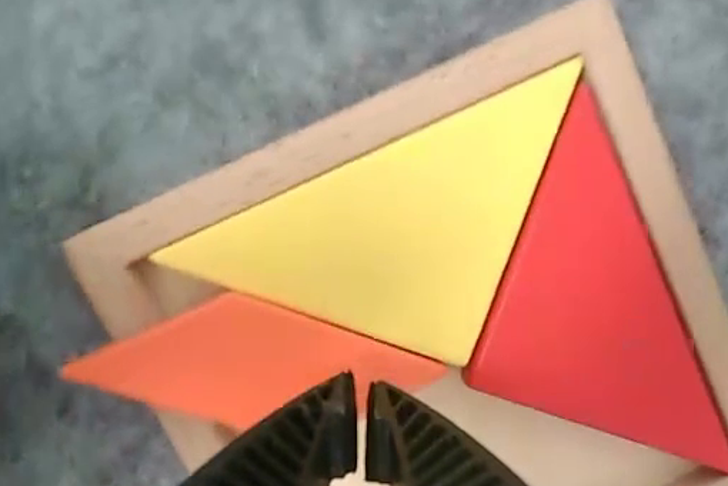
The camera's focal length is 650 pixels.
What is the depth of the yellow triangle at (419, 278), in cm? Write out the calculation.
Actual size ≈ 5.0 cm
Endpoints: (363, 155), (459, 366)
Apparent size = √((459 − 363)² + (366 − 155)²) = 232 px
Distance from the camera = focal length × actual size ÷ apparent size = 650 × 5.0 ÷ 232 = 14.0 cm
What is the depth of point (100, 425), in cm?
14.3
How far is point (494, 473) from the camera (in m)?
0.100
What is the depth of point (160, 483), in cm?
14.6
